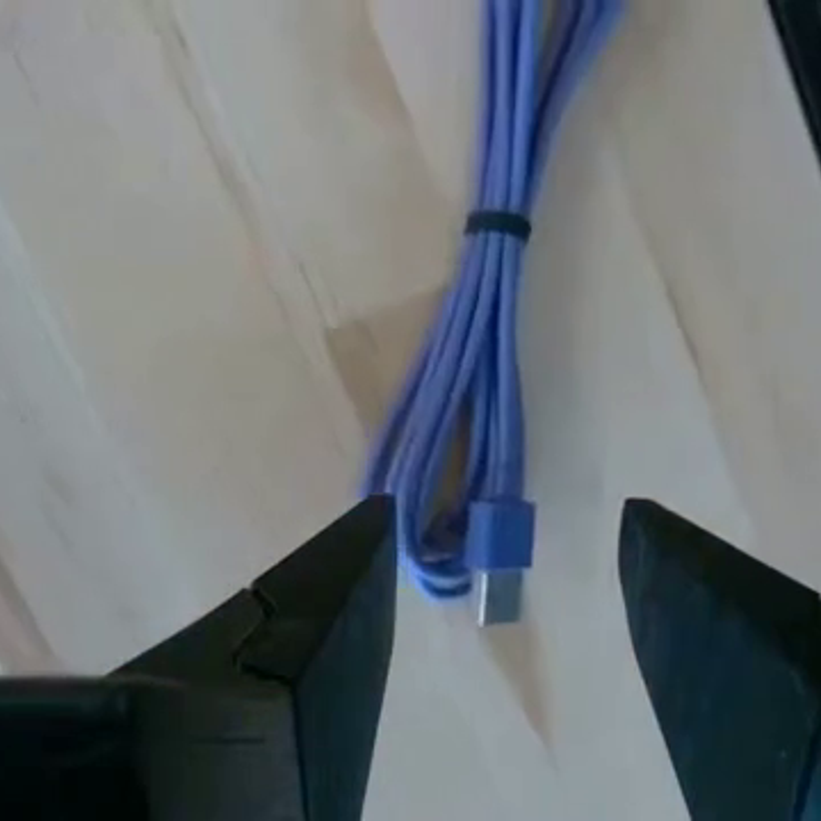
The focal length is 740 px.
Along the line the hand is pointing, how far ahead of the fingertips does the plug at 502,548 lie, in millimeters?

48 mm

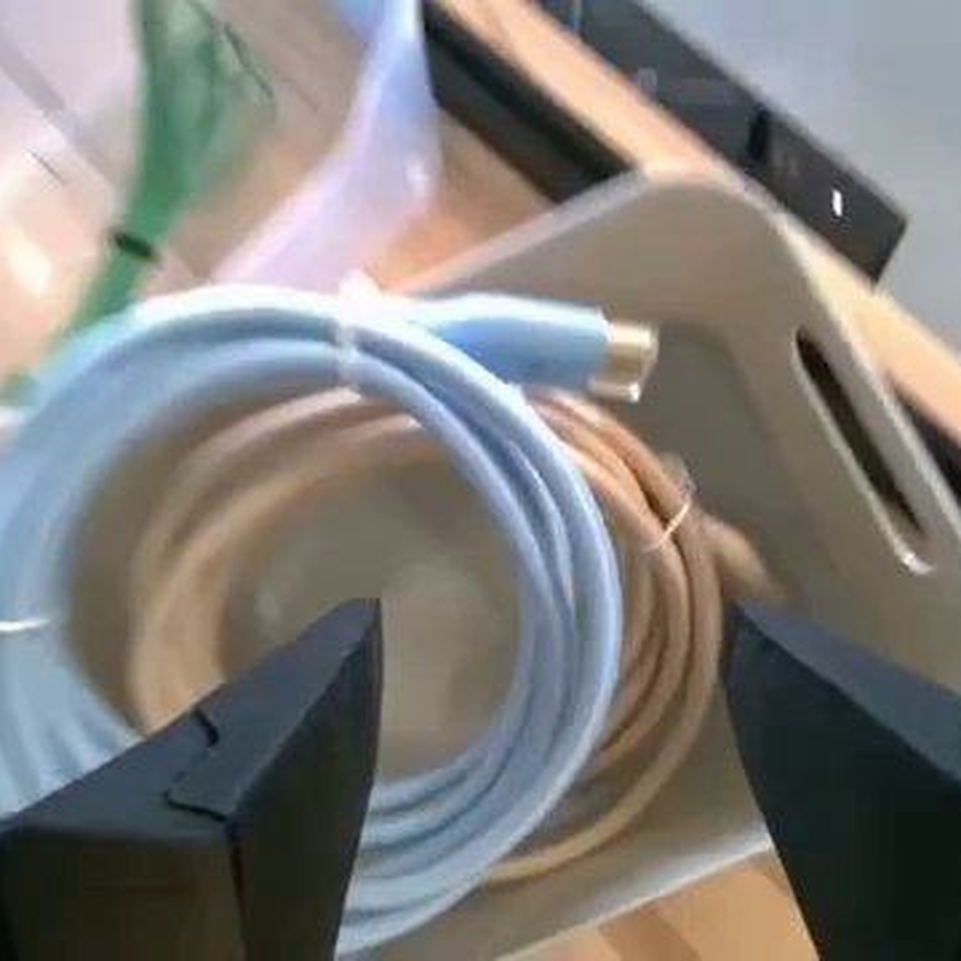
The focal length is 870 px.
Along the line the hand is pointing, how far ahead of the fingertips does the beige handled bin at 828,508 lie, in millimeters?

94 mm

